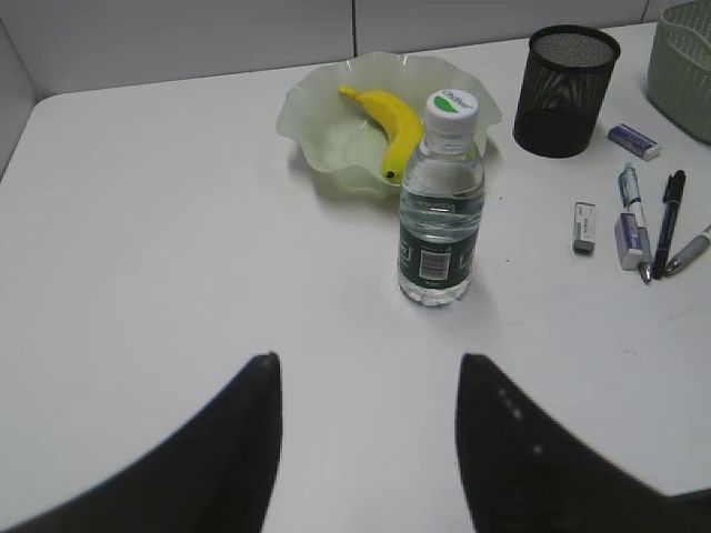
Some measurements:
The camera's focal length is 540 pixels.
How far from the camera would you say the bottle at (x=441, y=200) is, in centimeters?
The camera is 35.3 centimeters from the bottle at (x=441, y=200).
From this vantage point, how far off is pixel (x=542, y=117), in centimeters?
Around 53.1 centimeters.
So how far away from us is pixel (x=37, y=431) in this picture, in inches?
Approximately 14.8 inches.
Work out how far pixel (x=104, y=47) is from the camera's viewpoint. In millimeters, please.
I'd say 649 millimeters.
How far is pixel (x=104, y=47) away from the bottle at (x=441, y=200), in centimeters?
Around 50.2 centimeters.
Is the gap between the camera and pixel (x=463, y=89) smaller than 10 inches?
No.
